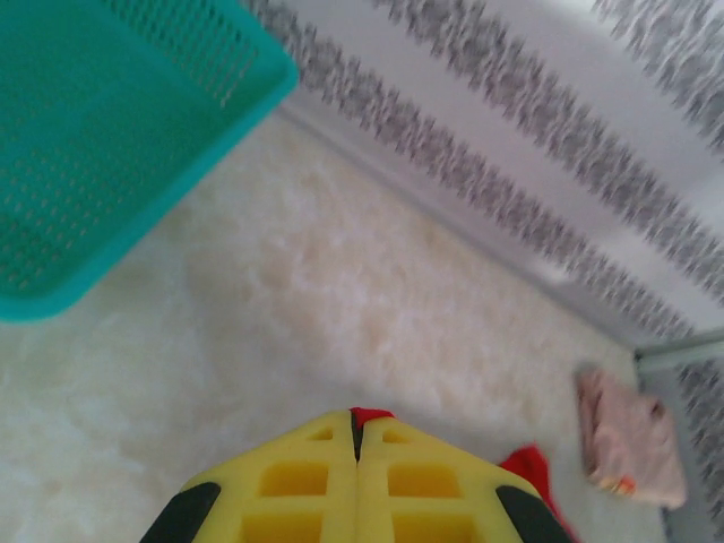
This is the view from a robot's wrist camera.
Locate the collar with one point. The camera can't see the collar from here.
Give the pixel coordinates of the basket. 102,136
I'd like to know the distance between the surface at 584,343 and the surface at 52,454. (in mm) Looks like 783mm.
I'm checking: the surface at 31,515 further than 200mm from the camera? Yes.
